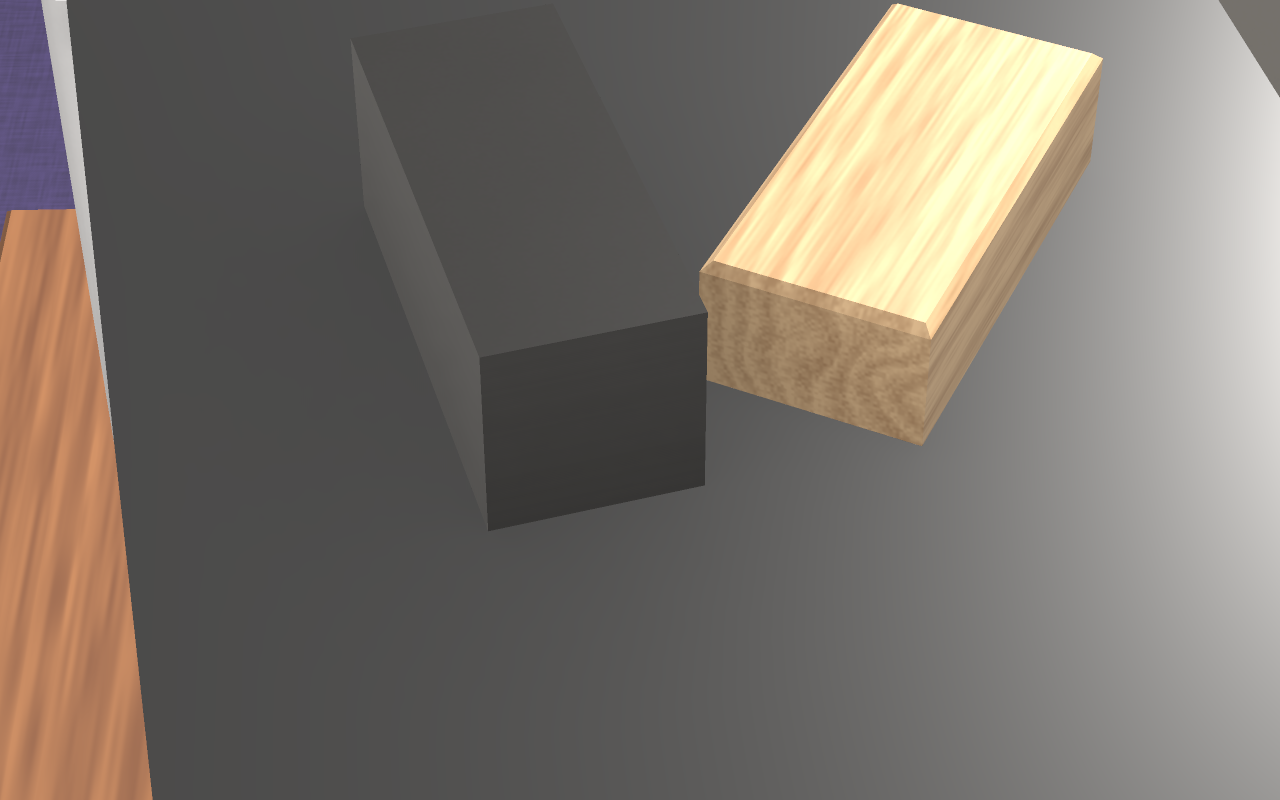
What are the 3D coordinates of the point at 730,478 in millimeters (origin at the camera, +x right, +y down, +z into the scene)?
(13, 11, 411)

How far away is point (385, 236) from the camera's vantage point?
17.39 inches

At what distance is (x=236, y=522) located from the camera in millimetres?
405

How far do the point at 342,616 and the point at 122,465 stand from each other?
0.146ft

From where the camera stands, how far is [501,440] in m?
0.393

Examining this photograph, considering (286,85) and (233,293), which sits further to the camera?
(286,85)

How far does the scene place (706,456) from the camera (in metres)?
0.414

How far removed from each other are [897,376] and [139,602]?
10.8 centimetres

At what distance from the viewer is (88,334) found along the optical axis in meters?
0.864

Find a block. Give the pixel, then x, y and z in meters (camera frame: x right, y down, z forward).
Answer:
(900, 222), at (0.037, -0.025, 0.418)

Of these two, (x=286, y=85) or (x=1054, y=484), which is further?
(x=286, y=85)

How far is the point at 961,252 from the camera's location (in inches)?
16.24

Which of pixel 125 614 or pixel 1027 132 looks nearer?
pixel 1027 132

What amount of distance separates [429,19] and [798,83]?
0.064 m

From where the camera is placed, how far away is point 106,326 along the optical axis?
0.436 metres

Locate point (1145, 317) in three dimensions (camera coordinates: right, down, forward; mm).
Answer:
(75, -12, 437)

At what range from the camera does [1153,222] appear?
1.490ft

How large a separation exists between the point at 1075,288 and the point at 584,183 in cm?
8.1
